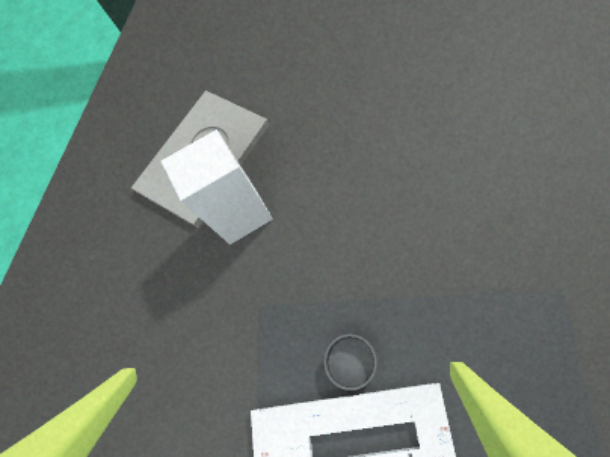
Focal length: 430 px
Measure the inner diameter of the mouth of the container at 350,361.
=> 4 cm
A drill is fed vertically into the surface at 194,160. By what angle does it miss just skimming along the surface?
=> 90°
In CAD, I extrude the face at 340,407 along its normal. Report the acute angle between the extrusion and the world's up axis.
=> 0°
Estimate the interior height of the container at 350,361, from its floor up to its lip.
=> 2 cm
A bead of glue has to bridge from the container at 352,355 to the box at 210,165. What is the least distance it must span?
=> 14 cm
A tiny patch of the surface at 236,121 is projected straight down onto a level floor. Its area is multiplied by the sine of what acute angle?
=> 90°
